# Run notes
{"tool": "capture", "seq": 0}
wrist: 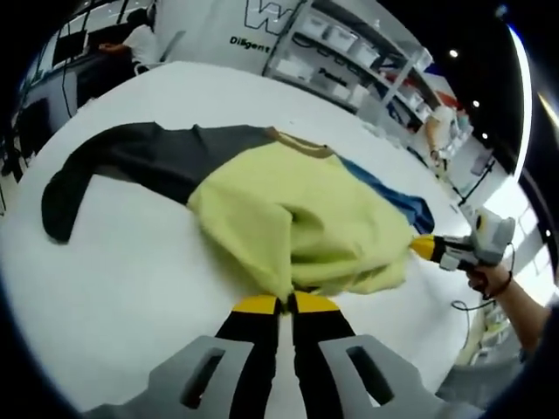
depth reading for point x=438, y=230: 16.2 in
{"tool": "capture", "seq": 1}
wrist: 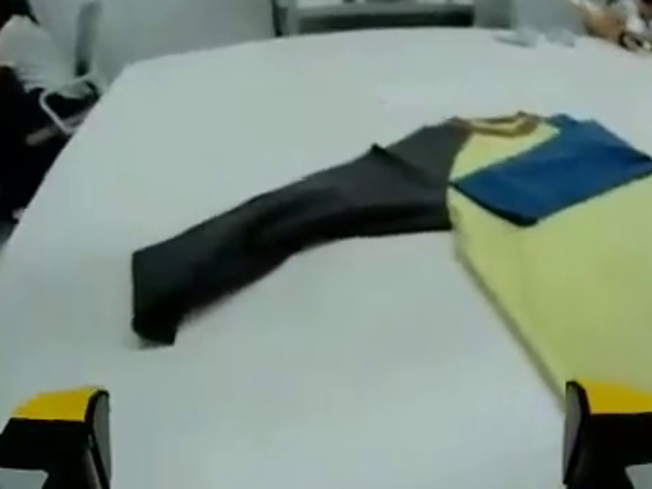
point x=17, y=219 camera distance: 62.7 in
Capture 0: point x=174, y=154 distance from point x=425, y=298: 15.9 in
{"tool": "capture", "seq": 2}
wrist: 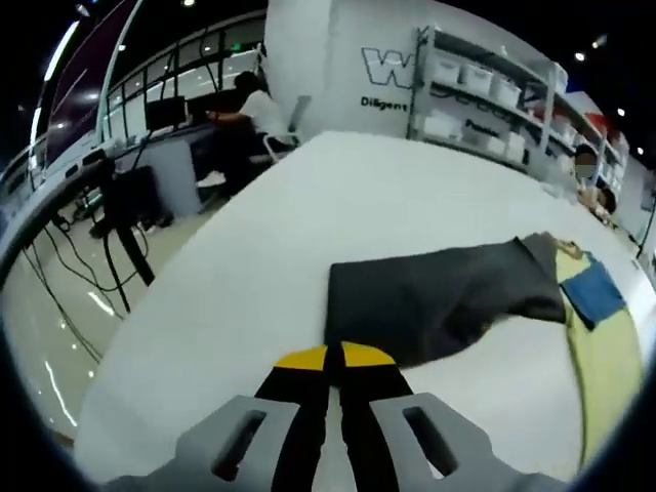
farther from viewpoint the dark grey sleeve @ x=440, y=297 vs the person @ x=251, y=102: the person
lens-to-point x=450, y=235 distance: 9.4 in
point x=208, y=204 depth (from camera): 70.0 in
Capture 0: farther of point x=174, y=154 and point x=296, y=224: point x=174, y=154
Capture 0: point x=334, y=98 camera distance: 73.8 in
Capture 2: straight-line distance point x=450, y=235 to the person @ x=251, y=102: 72.5 in
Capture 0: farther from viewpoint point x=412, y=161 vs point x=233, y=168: point x=412, y=161
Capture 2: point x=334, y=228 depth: 9.3 in
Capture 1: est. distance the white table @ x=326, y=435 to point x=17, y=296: 11.1 in
